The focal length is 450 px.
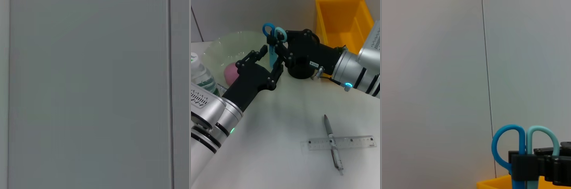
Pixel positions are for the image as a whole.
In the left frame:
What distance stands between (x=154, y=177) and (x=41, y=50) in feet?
1.003

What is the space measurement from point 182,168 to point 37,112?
1.006ft

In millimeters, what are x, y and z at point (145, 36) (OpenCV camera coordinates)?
(59, -68, 530)

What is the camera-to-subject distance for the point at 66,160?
0.647 m

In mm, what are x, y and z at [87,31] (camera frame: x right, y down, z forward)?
(-9, -87, 618)

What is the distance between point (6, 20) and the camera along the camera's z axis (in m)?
0.806

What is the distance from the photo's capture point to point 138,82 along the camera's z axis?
1.759 ft

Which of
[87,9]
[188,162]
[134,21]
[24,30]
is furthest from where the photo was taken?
[24,30]

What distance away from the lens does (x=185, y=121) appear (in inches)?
18.79

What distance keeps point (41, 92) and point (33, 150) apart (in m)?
0.096

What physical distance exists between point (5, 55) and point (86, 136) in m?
0.275

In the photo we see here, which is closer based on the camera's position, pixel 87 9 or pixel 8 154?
pixel 87 9

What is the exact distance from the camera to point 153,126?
51.1 centimetres

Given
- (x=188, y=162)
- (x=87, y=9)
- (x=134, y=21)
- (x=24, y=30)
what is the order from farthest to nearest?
1. (x=24, y=30)
2. (x=87, y=9)
3. (x=134, y=21)
4. (x=188, y=162)

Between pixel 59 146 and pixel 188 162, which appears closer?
pixel 188 162

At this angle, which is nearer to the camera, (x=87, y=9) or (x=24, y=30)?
(x=87, y=9)

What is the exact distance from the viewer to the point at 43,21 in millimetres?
717

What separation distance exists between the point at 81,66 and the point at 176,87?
176 millimetres

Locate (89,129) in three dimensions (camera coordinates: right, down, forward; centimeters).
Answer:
(-0.7, 4.7, 60.6)

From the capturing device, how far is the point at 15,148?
30.45 inches

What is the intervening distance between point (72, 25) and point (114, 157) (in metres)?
0.207

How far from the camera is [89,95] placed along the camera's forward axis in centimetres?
60.9

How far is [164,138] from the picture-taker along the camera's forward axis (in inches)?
19.63
